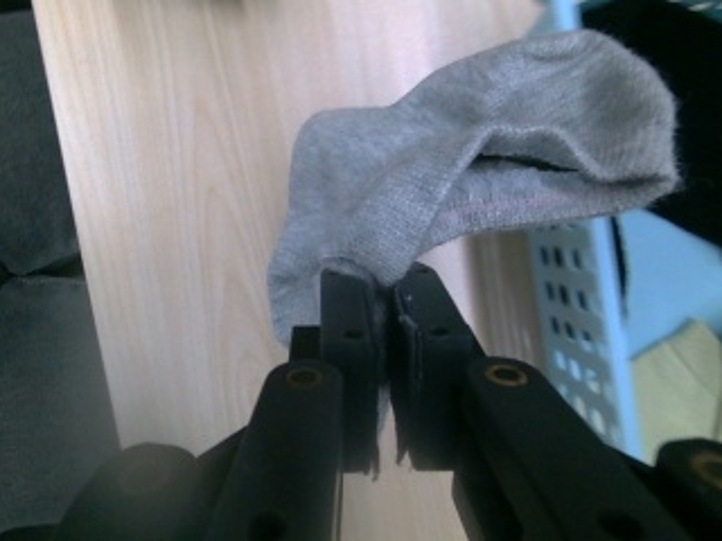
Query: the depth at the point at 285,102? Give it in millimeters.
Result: Close to 229mm.
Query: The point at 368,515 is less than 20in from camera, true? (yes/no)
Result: Yes
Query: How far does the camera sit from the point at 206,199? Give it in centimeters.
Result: Its depth is about 23.1cm.
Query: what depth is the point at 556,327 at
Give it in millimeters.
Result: About 211mm from the camera.
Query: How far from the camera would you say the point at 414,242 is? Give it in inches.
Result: It's roughly 3.9in from the lens.
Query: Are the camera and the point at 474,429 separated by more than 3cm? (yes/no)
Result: Yes
